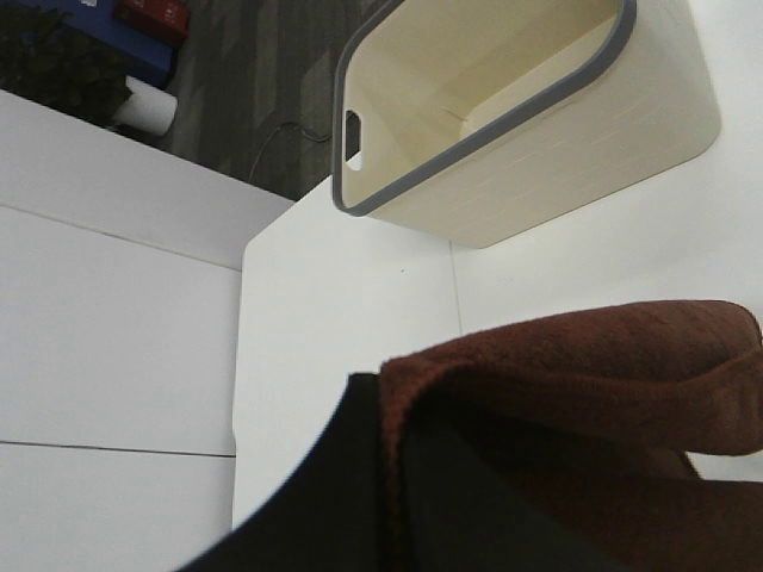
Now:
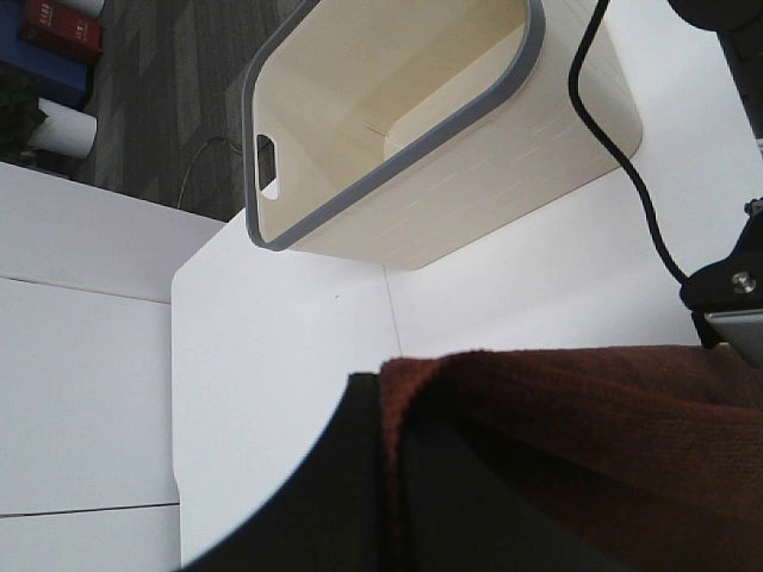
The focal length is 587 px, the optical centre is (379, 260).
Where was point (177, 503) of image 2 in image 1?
[233, 456]
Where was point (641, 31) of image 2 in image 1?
[730, 29]
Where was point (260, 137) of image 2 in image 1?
[348, 113]
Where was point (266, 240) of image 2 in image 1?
[348, 205]
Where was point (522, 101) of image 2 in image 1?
[608, 84]
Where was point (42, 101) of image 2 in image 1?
[129, 79]
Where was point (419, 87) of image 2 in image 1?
[501, 74]
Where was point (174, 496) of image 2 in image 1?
[231, 449]
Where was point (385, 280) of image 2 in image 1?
[452, 257]
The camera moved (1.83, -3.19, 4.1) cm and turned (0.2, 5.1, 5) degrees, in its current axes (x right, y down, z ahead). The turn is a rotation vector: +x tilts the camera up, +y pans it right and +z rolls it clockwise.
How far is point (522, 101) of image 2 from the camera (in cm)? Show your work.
Match in image 1: (608, 84)
Lens distortion: small
Without the rotation = (608, 84) rotated by (-0.2, -5.1, -5) degrees = (534, 75)
Parallax in y = 75 - 101 = -26 px
Pixels from centre = 75 - 260 = -185 px
Depth = (focal length · move down - pixels from centre · move ahead) / parallax = (587 · (-3.19) - (-185) · 4.1) / (-26) = (-1872.53 - (-758.5)) / (-26) = -1114.03 / (-26) = 42.8 cm
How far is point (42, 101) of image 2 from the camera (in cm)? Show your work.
Match in image 1: (129, 79)
Lens distortion: small
Without the rotation = (129, 79) rotated by (-0.2, -5.1, -5) degrees = (49, 99)
Parallax in x = 49 - 42 = 7 px, too small to triangulate
Estimated depth ≈ 396.9 cm
